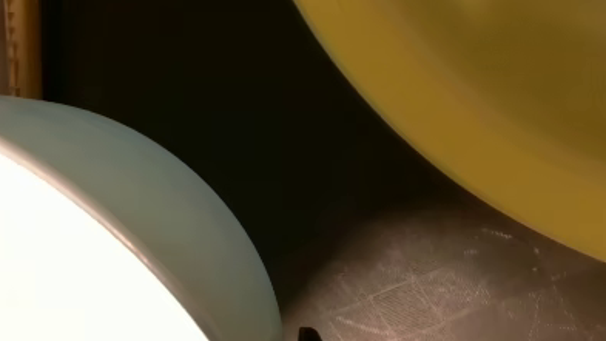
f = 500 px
depth reading for pixel 423,297: 11 centimeters.
pixel 31,161 depth value: 6 centimeters.
range to pixel 363,153: 11 centimeters.
camera-to-pixel 48,290 distance: 11 centimeters.
lens-to-pixel 410,151 distance: 11 centimeters.
pixel 128,33 depth estimate: 12 centimeters.
lens-to-pixel 463,264 distance: 11 centimeters.
